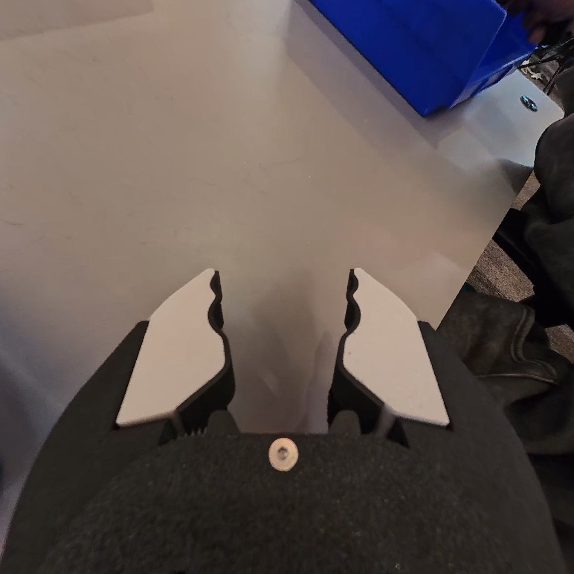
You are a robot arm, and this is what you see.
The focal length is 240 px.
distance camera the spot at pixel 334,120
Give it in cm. 26.6 cm.
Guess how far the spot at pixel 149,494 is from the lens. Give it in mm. 44 mm.
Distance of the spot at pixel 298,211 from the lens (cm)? 21.4 cm.
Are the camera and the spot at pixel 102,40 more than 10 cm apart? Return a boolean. True
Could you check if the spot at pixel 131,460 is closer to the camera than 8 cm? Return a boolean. True
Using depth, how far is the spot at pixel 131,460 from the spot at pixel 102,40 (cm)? 34.0 cm.
